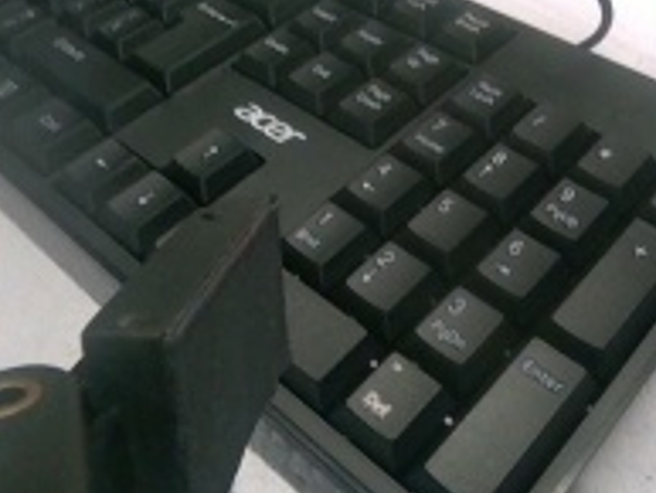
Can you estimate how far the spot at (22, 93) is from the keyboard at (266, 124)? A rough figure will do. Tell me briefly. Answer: Straight line: 7 cm.
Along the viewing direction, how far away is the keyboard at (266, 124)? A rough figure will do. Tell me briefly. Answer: Looks like 20 cm.
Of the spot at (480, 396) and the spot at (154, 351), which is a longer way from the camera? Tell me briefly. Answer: The spot at (480, 396) is farther.
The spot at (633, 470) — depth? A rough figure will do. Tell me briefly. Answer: About 14 cm.
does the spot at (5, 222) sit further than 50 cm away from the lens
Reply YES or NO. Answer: NO
